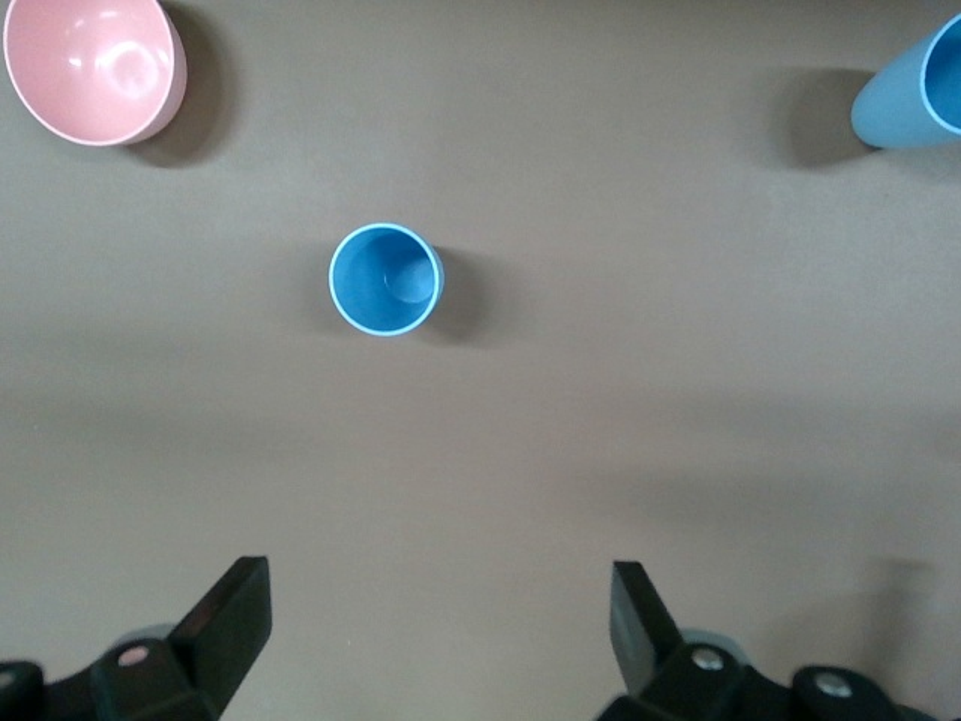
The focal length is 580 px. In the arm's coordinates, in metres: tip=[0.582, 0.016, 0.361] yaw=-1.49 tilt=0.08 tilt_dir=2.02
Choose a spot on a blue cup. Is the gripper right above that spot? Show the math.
Blue cup: pixel (385, 269)
Where the gripper would land: (498, 370)
Gap right in the picture ≈ -0.098 m
Gap up in the picture ≈ 0.091 m
Picture right, in the arm's axes = (cos(yaw), sin(yaw)) = (cos(-1.49), sin(-1.49)) = (0.081, -0.997)
Picture up, in the arm's axes = (-sin(yaw), cos(yaw)) = (0.997, 0.081)
Move = gap right · picture right + gap up · picture up = -0.098 · (0.081, -0.997) + 0.091 · (0.997, 0.081) = (0.083, 0.105) m
New position = tip + move = (0.582, 0.016) + (0.083, 0.105) = (0.665, 0.121) m
Length of the move = √(0.083² + 0.105²) = 0.134 m
Lined up (within 0.02 m)? 0.134 ≥ 0.02, so no
